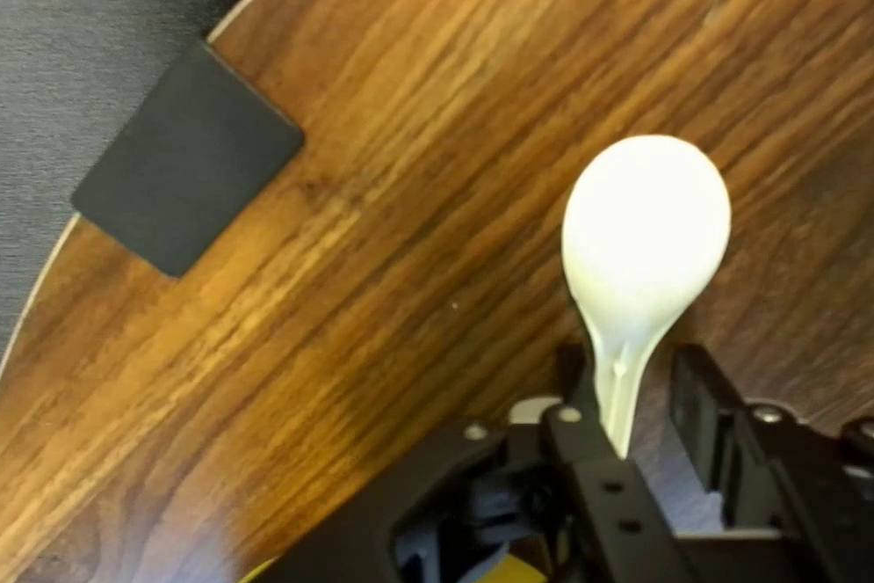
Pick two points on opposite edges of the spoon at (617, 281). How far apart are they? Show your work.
Real size ~ 3.1 cm
Edge pixels: (561, 254), (683, 313)
Size in the image = sqrt((683 - 561)**2 + (313 - 254)**2) = 136 px
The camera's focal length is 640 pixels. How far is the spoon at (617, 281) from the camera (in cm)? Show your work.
Distance from the camera = focal length * real size / size in the image = 640 * 3.1 / 136 = 14.6 cm
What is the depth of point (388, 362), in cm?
16.8
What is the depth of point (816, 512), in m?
0.091
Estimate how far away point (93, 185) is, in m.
0.141
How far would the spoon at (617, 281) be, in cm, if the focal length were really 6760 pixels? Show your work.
Distance from the camera = focal length * real size / size in the image = 6760 * 3.1 / 136 = 154.1 cm
